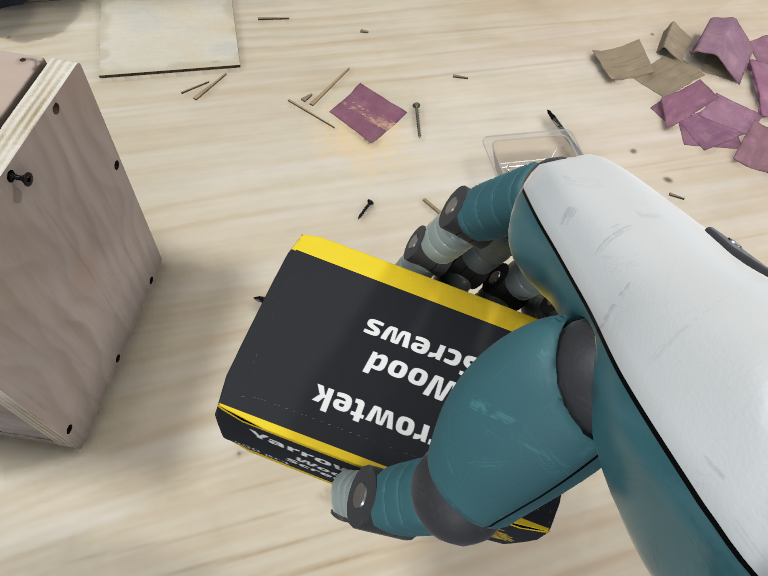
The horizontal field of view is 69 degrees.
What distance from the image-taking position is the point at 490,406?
3.98 inches

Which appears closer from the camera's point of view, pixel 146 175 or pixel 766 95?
pixel 146 175

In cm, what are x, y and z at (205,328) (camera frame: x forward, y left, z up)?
(46.8, 15.1, -3.4)

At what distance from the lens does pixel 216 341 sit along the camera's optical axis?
0.463m

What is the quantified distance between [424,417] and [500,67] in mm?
611

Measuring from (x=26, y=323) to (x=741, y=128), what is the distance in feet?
2.453

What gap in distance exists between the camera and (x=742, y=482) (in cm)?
6.5

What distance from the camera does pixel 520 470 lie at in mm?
101

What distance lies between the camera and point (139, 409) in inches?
16.85

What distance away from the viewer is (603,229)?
10.3cm

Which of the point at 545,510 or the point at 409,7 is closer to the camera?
the point at 545,510

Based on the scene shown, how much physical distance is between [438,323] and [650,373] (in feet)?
0.371

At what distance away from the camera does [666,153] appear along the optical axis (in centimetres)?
62.8

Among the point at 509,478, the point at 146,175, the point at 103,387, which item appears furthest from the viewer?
the point at 146,175

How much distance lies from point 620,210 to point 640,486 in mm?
53

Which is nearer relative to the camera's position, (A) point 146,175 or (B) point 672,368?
(B) point 672,368

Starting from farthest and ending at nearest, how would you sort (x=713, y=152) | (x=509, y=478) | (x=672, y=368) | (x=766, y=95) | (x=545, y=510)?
(x=766, y=95) → (x=713, y=152) → (x=545, y=510) → (x=509, y=478) → (x=672, y=368)

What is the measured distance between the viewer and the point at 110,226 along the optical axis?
393 millimetres

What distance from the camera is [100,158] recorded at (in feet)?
1.191

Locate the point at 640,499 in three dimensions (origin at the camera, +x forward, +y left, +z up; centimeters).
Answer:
(7.7, -3.6, -2.9)

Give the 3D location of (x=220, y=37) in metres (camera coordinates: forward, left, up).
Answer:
(0.660, 0.195, 0.298)

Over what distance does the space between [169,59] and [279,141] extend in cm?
17.7

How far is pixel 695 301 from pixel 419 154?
0.534 m
